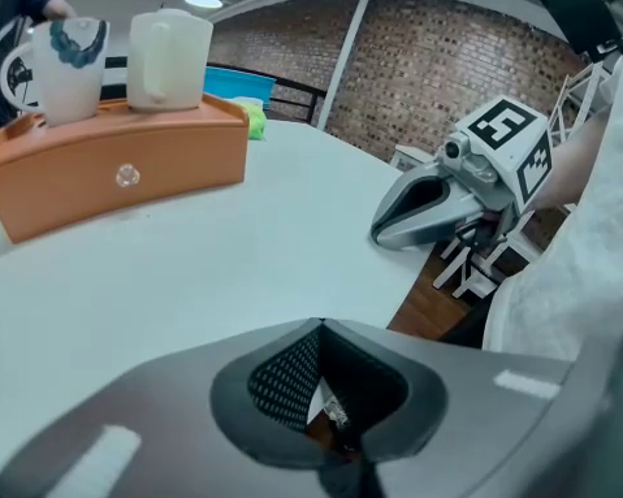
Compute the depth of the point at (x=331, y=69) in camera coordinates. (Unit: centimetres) Roughly 183.7 centimetres from the viewpoint.
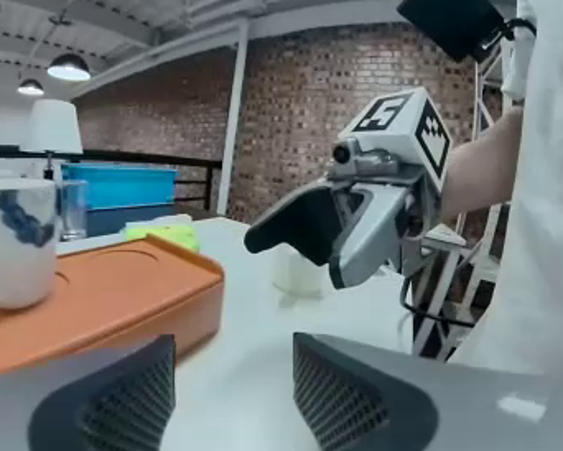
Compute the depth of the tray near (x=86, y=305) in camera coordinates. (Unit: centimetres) Roughly 15.2 centimetres from the viewpoint.
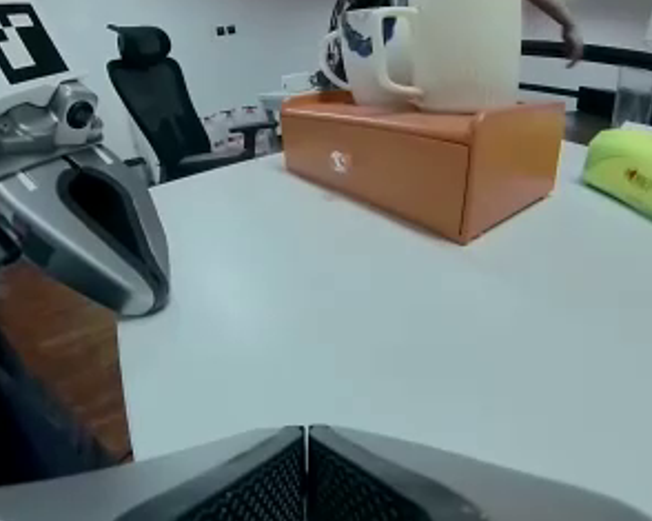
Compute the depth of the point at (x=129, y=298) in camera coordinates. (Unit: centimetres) Roughly 15.9 centimetres from the viewpoint.
